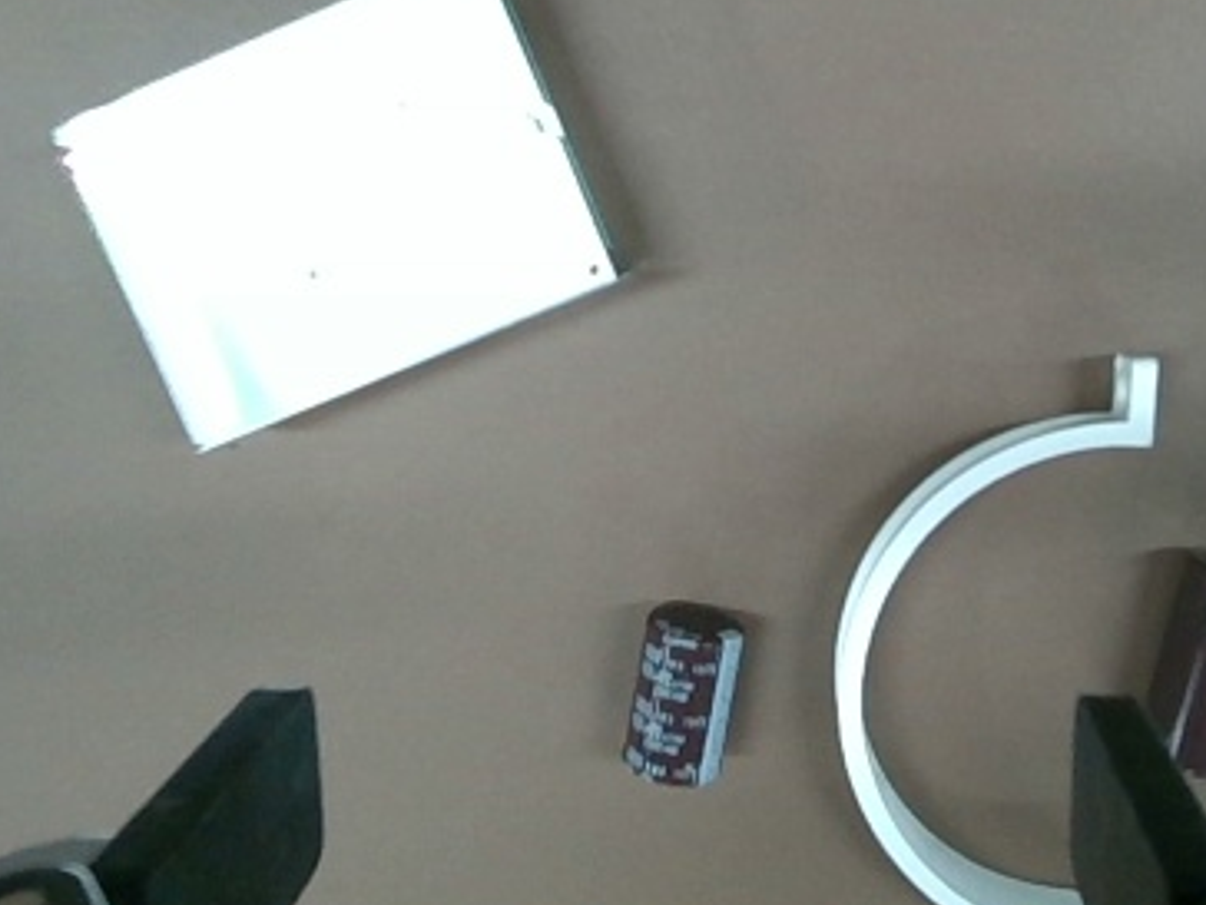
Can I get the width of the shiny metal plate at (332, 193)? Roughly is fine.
roughly 13 cm
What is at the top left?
A bright white rectangular object
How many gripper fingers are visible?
Two
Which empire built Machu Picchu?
The Inca Empire
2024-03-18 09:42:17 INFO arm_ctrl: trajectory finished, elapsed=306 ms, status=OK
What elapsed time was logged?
306 ms
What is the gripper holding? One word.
Nothing
